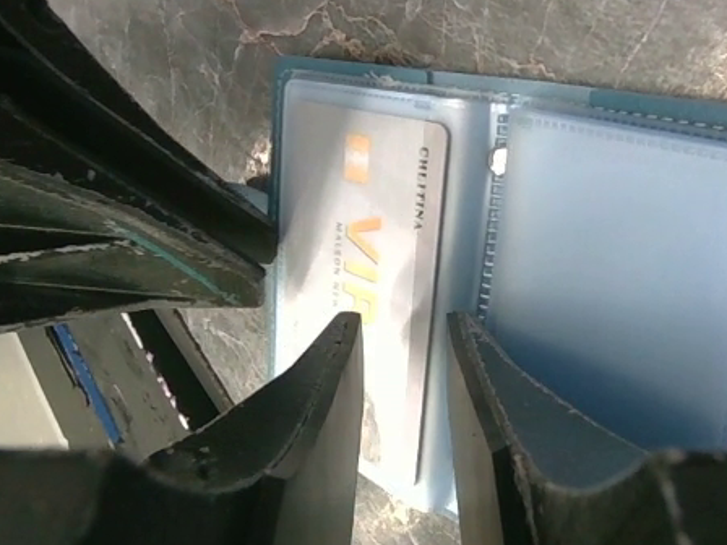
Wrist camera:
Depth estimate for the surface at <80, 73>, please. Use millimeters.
165
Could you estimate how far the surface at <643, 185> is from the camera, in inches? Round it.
4
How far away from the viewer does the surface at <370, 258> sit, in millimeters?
163
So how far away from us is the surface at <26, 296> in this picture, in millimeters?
187
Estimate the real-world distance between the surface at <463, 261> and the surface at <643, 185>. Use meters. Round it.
0.04
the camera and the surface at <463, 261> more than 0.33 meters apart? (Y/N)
N
